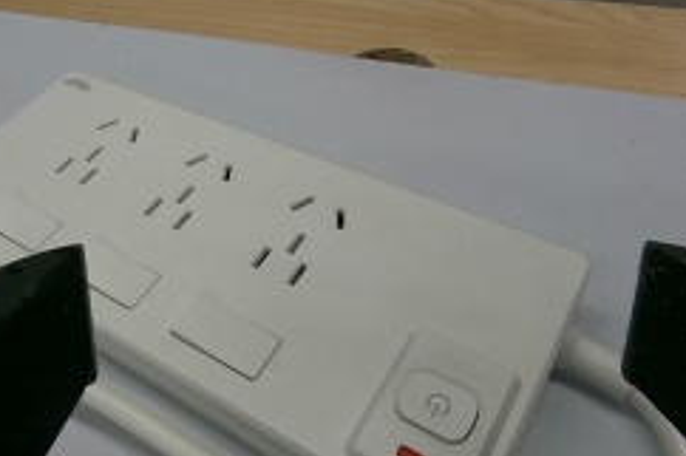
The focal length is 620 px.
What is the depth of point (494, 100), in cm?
25.0
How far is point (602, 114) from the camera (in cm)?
23.8
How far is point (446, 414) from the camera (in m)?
0.14
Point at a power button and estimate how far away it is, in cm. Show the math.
Position in the image: (437, 406)
Endpoints: (401, 388), (472, 423)
Span in the image = sqrt((472 - 401)^2 + (423 - 388)^2) = 79 px
Physical span: about 1.8 cm
Distance from the camera = focal length * physical span / span in the image = 620 * 1.8 / 79 = 14.1 cm
